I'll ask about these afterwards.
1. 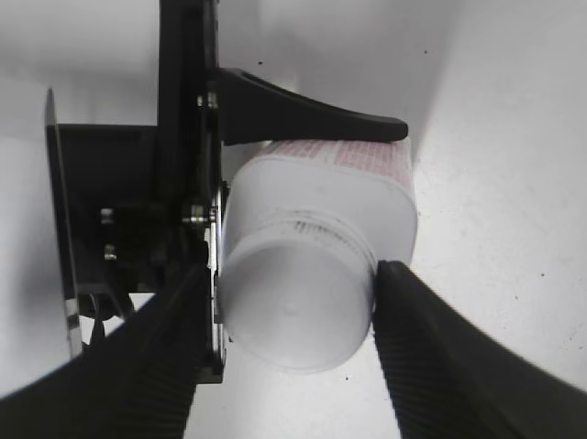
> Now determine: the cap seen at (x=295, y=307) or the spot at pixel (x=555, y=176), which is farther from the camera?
The spot at pixel (x=555, y=176)
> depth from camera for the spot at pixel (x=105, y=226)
Approx. 14.1 centimetres
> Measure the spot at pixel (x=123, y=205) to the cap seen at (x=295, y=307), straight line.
Approx. 6.5 centimetres
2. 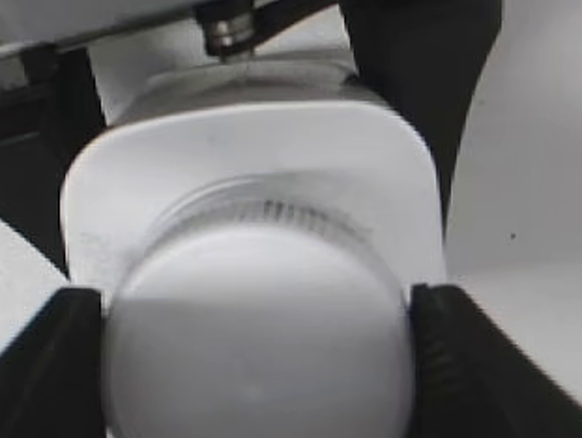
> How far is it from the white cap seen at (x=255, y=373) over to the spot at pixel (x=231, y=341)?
Approx. 0.5 centimetres
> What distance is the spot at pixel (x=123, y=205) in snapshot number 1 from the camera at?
Approx. 14.0 centimetres
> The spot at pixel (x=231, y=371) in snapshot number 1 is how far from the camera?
Approx. 28.7 centimetres
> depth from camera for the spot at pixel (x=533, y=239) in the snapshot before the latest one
Approx. 21.6 centimetres
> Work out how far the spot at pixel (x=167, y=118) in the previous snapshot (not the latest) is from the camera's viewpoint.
Approx. 15.2 centimetres
